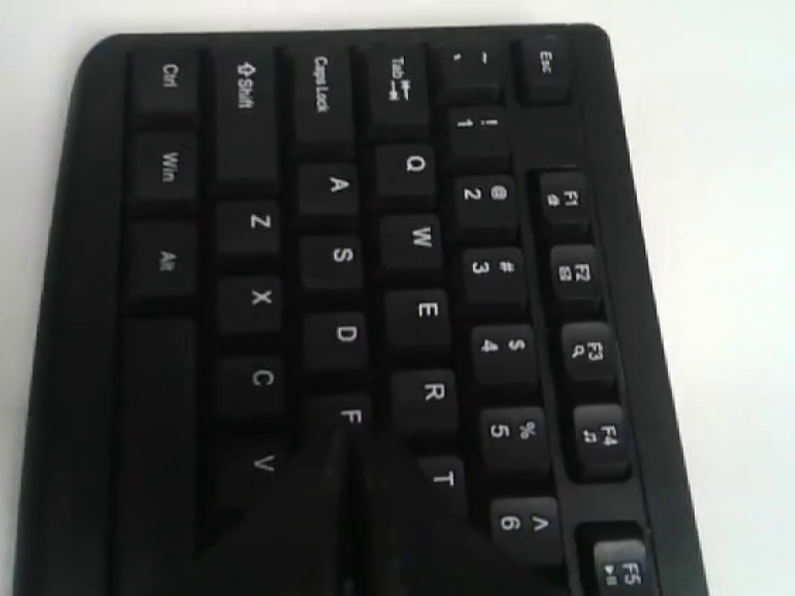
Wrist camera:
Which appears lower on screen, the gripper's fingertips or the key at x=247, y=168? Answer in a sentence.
In the photo, the gripper's fingertips appear lower than the key at x=247, y=168.
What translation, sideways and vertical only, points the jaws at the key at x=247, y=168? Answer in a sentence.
Jog 2.4 cm to the left and 4.7 cm up.
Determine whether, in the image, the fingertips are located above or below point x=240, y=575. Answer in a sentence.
The fingertips appear above point x=240, y=575 in the image.
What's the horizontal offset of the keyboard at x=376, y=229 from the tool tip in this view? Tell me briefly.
About 0.7 cm to the right.
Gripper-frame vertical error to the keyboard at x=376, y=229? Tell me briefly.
Around 3.4 cm up, I think.
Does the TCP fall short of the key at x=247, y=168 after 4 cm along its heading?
Yes.
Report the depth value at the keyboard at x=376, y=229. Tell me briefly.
Around 16.6 cm.
